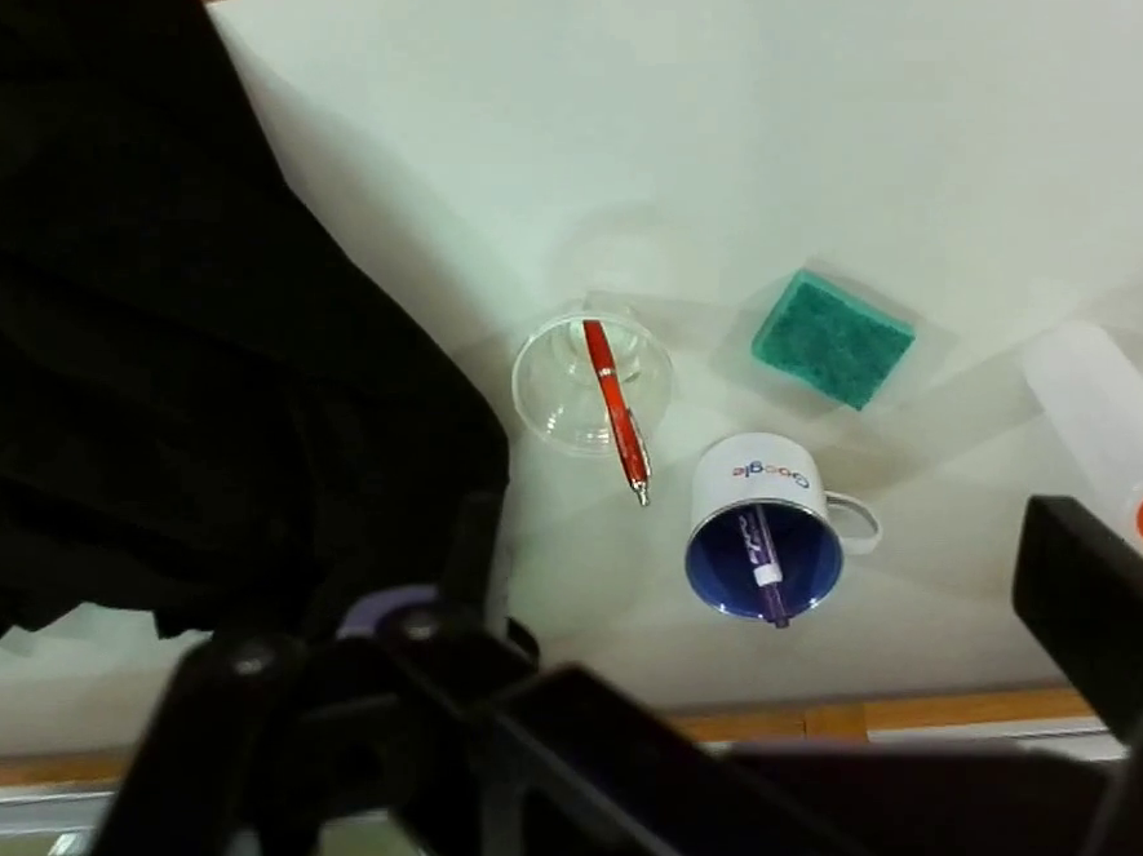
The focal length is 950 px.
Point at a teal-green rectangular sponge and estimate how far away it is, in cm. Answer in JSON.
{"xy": [828, 340], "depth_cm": 57.8}
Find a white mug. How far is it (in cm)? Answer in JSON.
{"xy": [754, 471], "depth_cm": 59.4}
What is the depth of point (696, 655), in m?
0.751
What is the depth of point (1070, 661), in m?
0.144
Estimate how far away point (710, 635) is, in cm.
73.7
